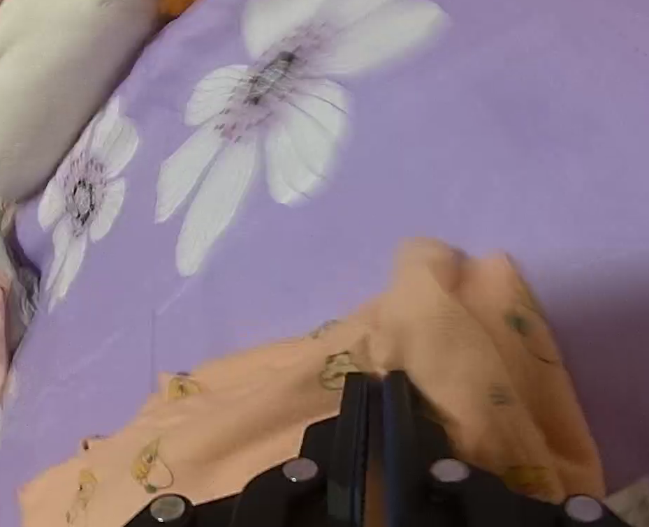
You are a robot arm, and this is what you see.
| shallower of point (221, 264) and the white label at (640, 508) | the white label at (640, 508) |
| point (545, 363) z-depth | 9 cm |
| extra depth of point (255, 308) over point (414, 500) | 11 cm |
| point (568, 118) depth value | 12 cm |
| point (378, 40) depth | 22 cm |
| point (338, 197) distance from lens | 17 cm |
